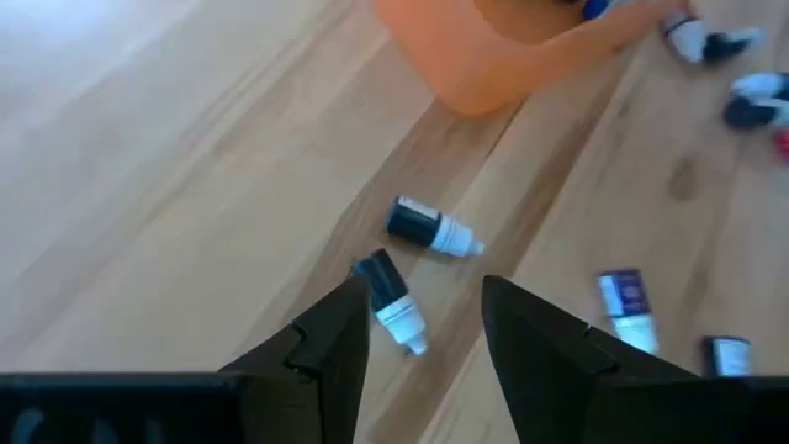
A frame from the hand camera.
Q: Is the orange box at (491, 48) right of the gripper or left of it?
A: Right
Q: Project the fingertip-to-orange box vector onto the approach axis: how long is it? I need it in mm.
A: ~106 mm
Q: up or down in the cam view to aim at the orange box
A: Up
